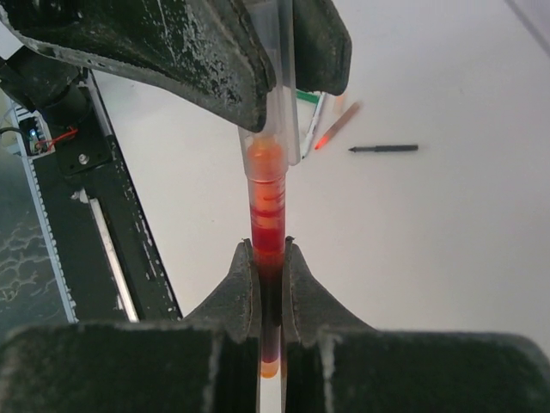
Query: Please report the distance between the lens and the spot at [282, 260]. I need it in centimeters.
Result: about 11.6 centimeters
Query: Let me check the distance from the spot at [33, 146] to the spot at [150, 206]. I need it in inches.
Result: about 7.8 inches
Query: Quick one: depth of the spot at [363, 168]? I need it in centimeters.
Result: about 54.4 centimeters
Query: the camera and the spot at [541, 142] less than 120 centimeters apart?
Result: yes
